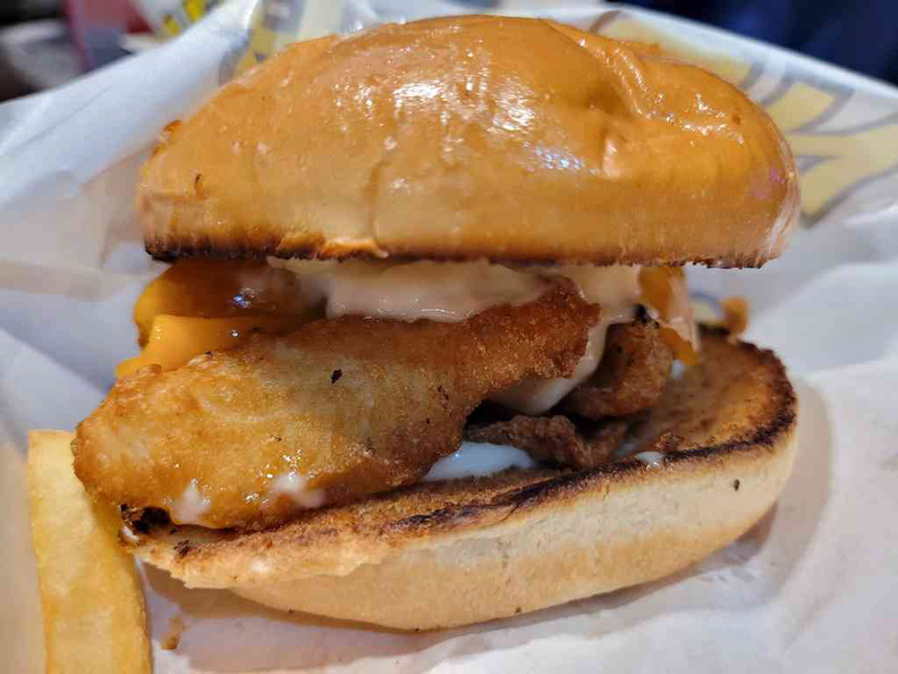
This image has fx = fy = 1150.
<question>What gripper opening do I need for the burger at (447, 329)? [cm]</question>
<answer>Around 11.9 centimetres, I'd say.</answer>
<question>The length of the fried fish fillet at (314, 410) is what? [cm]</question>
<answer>It comes to about 8.5 centimetres.</answer>
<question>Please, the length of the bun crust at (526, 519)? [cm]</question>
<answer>Around 10.5 centimetres long.</answer>
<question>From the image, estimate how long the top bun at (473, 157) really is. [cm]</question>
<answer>9.4 centimetres.</answer>
